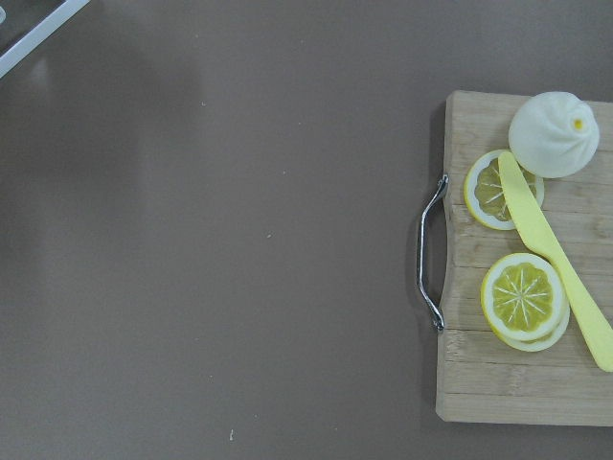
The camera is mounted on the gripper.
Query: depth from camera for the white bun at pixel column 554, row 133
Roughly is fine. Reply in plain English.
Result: It's 0.29 m away.
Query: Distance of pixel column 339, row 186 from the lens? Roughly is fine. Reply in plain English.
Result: About 0.33 m.
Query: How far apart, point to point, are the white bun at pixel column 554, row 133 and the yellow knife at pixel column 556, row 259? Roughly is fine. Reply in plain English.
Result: About 0.09 m apart.
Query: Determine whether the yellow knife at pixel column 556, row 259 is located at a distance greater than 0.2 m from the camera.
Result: yes
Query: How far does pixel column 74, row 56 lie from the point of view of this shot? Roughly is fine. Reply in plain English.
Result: 0.33 m from the camera.
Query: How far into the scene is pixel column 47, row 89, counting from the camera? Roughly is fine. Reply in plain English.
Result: Looks like 0.33 m.
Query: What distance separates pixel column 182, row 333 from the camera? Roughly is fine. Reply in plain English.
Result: The depth is 0.32 m.
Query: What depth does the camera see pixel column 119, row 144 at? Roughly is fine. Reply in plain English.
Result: Close to 0.33 m.
